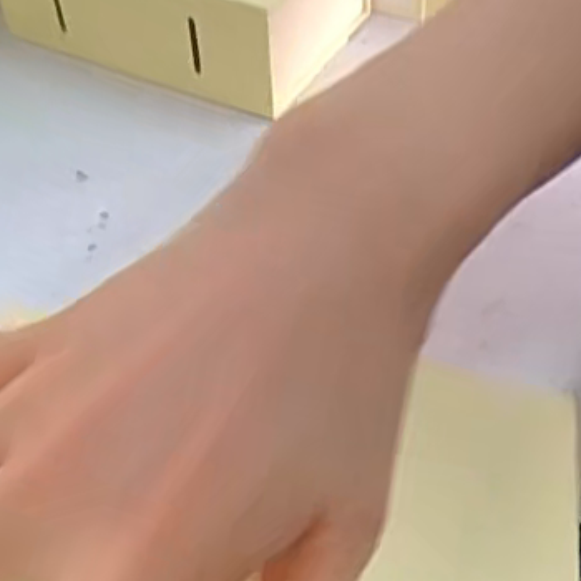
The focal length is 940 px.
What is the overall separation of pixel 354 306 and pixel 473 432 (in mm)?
94

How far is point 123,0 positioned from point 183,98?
0.053m

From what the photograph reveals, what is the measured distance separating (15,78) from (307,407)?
1.052ft

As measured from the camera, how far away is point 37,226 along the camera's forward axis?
15.64 inches

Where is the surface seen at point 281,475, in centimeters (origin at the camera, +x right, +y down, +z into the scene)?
(-0.2, 3.7, 19.1)

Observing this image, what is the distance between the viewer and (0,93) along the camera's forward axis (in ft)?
1.457

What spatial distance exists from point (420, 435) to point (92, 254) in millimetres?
175

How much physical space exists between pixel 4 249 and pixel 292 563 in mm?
239

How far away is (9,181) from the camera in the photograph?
1.353 ft

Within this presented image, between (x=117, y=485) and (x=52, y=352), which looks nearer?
(x=117, y=485)

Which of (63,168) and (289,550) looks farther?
(63,168)

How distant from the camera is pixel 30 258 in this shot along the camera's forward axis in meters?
0.388

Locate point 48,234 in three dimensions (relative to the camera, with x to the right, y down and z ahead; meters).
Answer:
(-0.100, -0.023, 0.395)

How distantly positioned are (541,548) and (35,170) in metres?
0.271

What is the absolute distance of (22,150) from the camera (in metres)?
0.422

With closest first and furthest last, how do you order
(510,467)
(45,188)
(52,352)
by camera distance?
(52,352) → (510,467) → (45,188)

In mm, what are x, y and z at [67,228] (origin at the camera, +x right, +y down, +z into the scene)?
(-93, -26, 398)

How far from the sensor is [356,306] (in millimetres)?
193

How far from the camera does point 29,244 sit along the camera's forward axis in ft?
1.285

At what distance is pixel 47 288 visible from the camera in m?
0.379

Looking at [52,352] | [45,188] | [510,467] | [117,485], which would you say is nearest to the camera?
[117,485]

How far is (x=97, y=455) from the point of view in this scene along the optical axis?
18.9 centimetres

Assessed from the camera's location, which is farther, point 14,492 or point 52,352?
point 52,352
